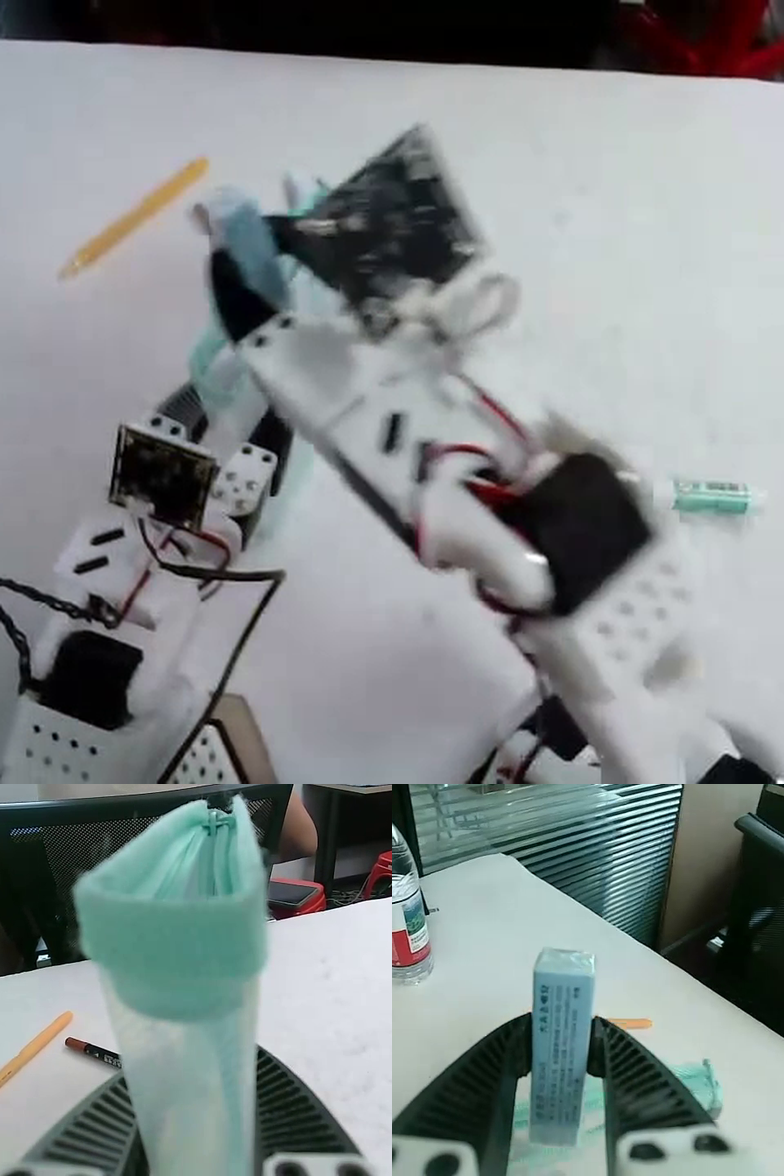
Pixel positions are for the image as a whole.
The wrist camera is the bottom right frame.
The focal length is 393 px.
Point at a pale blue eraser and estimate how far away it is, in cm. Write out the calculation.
Location: (560, 1045)
Endpoints: (532, 1046), (588, 1047)
Apparent size = √((588 - 532)² + (1047 - 1046)²) = 56 px
True size ≈ 1.8 cm
Distance = focal length · true size / apparent size = 393 · 1.8 / 56 = 12.6 cm
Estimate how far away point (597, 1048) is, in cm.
12.9
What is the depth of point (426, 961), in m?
0.495
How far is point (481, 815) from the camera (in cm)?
78.8
